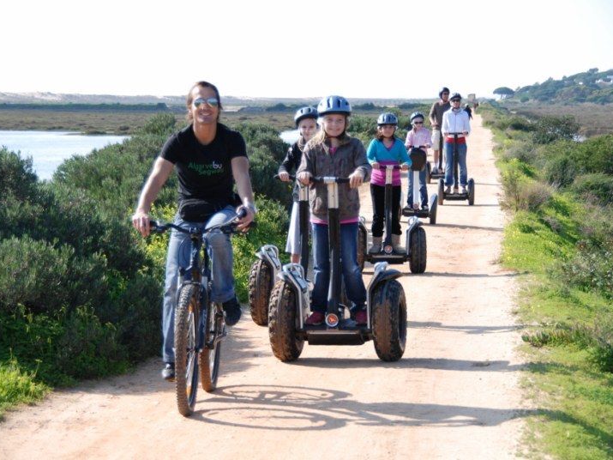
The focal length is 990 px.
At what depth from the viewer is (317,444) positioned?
629cm

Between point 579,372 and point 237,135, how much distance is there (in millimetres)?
3583

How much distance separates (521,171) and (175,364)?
26.0m

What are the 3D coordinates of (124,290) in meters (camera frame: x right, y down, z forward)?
(-1.74, 0.58, 9.49)

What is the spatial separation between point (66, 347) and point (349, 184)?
263cm

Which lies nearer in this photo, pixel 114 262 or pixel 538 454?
pixel 538 454

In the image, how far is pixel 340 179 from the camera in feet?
25.9

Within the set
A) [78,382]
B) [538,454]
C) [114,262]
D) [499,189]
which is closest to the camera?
[538,454]

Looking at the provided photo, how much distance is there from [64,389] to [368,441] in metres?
2.64

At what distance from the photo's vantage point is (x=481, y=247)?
15.8 meters

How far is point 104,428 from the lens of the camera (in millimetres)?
6675

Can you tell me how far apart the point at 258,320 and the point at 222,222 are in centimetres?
337

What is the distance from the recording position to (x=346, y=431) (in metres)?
6.56

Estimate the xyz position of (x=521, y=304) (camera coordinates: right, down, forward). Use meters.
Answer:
(2.44, 0.84, 11.24)

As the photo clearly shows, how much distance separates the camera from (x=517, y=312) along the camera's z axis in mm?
10784

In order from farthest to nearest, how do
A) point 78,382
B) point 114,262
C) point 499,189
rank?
point 499,189 > point 114,262 > point 78,382

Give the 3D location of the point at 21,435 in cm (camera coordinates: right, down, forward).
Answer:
(-187, 134, 649)

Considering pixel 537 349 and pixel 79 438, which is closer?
pixel 79 438

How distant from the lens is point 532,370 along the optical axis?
26.9ft

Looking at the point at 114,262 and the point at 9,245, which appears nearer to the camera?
the point at 9,245

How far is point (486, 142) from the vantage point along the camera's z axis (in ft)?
168

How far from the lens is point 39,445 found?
630 centimetres

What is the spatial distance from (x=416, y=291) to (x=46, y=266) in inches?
199
